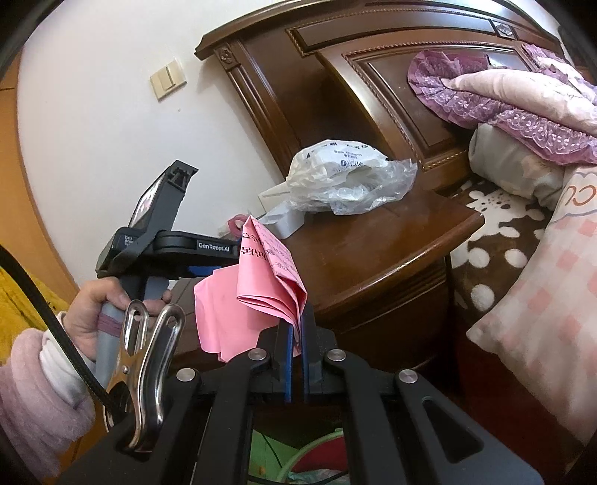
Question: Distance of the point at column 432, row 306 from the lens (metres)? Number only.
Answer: 0.228

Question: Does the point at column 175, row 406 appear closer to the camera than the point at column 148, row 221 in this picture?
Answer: yep

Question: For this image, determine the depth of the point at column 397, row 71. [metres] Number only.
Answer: 0.303

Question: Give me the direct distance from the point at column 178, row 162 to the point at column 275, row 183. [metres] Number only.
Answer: 0.339

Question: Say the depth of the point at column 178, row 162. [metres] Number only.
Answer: 0.201

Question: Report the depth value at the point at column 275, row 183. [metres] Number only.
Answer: 0.527

